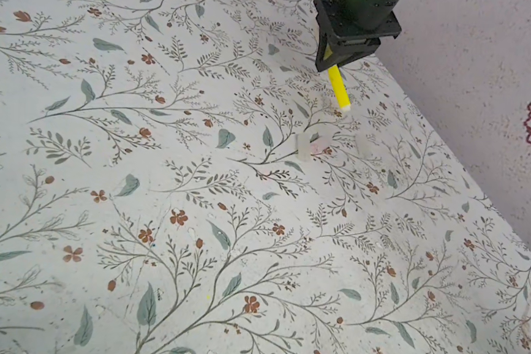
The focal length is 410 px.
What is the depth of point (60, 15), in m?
0.445
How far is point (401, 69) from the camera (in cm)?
82.9
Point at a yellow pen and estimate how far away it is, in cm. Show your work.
Location: (334, 72)
Edge pixels: (331, 66), (346, 109)
Size in pixels = sqrt((346 - 331)**2 + (109 - 66)**2) = 46 px
Actual size ~ 5.8 cm
Distance = focal length * actual size / size in pixels = 410 * 5.8 / 46 = 51.7 cm
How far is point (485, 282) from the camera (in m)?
0.538
